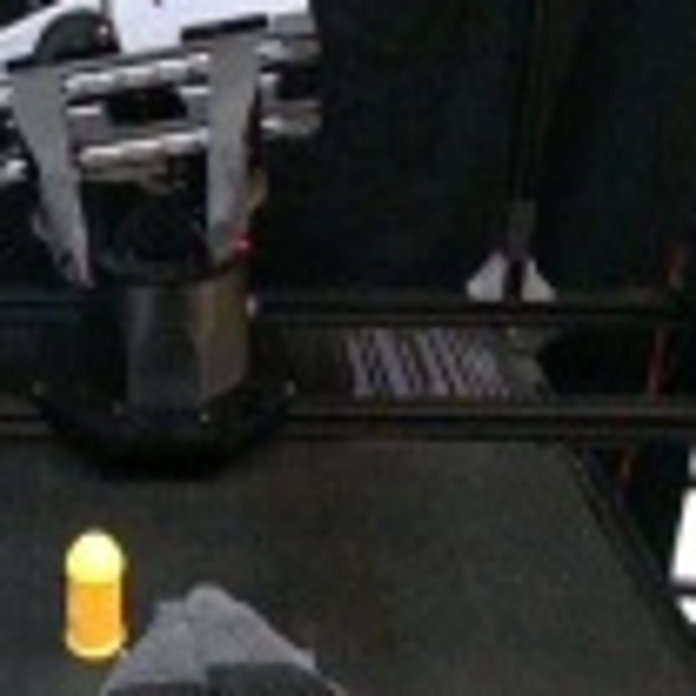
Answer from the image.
[request] Is point (619, 284) less than 500mm away from where the picture was taken?
a) Yes b) No
[reply] b
[request] Point (424, 110) or point (511, 565): which one is farther away from the camera?
a) point (511, 565) b) point (424, 110)
[reply] b
[request] What depth would a depth sensor at the camera report for point (511, 471)?
a) 1409mm b) 802mm
[reply] b
[request] Need depth of point (639, 16) from the camera.
a) 1934mm b) 1038mm
[reply] b
[request] What's the distance to point (598, 170) from the camera position?
a) 2199mm b) 1076mm
[reply] b
[request] Say the depth of point (97, 371).
a) 269mm b) 561mm c) 808mm d) 389mm
[reply] c
[request] How much distance lies between point (598, 170) and point (511, 565), point to point?
a) 449mm b) 876mm c) 230mm
[reply] a
